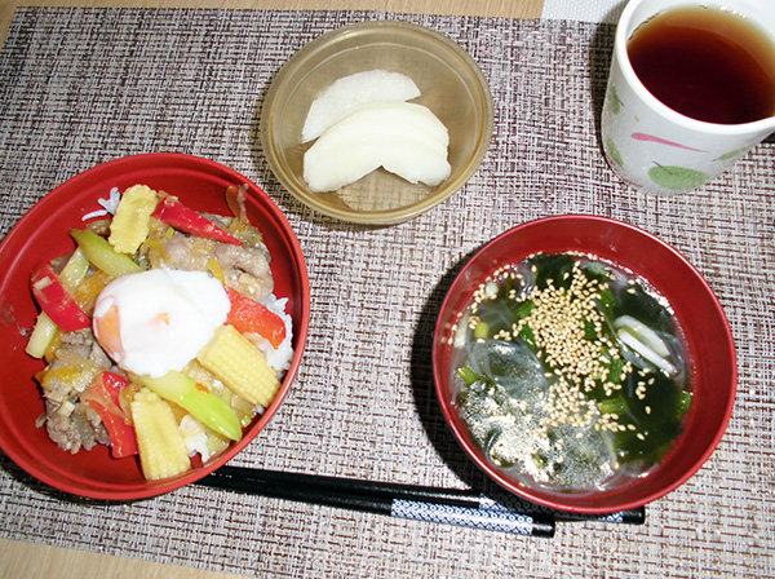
**Estimate how far from the lens the pair of chopsticks at pixel (407, 502) is. (in millimeters) A rough figure will do.**
376 mm, roughly.

**Compute the norm of the vector from the poached egg at pixel (159, 318) to the surface at (769, 334). (in millimeters) A rough figure will do.**
Straight line: 262 mm.

**Give me the depth of the surface at (769, 334). (in millimeters) A rough figure will do.**
Around 397 mm.

**The baby corn at pixel (158, 437) closer than 600 mm to the lens? (Y/N)**
Y

**How far off is the red bell pepper slice at pixel (190, 221) from whoever took this picture? (in millimeters) A rough figure will do.**
It's about 383 mm away.

**depth from camera for the sliced pear at pixel (380, 146)
(in millimeters) A rough figure will do.**
Roughly 391 mm.

